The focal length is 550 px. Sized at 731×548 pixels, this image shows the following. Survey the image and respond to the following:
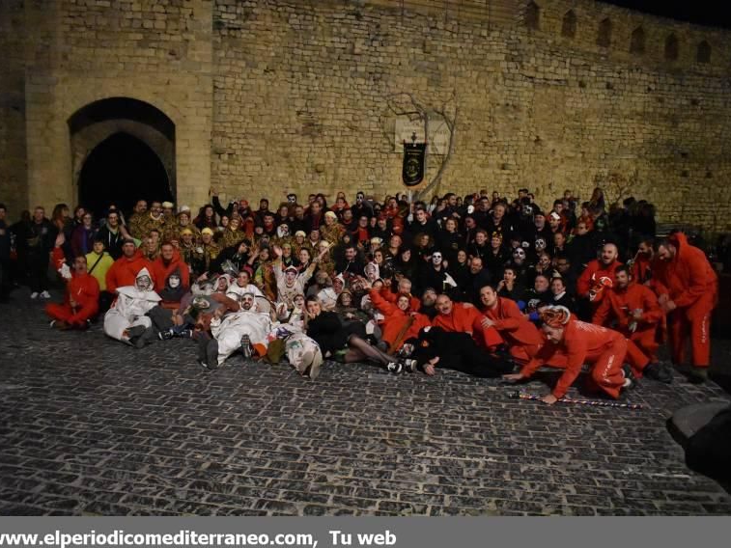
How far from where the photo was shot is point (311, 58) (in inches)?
549

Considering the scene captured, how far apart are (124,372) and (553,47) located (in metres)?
15.3

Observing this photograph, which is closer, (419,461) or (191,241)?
(419,461)

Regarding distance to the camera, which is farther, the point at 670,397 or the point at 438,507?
the point at 670,397

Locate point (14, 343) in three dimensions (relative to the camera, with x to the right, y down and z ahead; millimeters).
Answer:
(-4447, 888, 6941)

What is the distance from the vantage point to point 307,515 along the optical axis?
348cm

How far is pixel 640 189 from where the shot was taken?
1818 cm

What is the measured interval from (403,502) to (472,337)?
3489 millimetres

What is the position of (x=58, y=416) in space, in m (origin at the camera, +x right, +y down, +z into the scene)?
(-2.71, 1.26, 4.83)

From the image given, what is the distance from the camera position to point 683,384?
20.3 ft

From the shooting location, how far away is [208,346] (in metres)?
6.37

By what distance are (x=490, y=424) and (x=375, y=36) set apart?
12.2 meters

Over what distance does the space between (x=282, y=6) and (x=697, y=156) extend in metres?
14.7

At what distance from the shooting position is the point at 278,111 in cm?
1386

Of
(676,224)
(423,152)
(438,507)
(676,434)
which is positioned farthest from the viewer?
(676,224)

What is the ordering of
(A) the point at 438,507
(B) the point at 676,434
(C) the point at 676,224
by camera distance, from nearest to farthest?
(A) the point at 438,507 < (B) the point at 676,434 < (C) the point at 676,224

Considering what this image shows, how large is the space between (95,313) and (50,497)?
4.83 m

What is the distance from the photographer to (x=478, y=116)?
15651 mm

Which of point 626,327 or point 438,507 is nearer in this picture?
point 438,507

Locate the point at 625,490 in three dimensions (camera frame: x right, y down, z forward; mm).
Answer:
(1838, 1534, 3877)

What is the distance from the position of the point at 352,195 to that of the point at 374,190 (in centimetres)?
62

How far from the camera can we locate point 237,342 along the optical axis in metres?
6.57

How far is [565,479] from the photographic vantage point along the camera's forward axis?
3992 millimetres
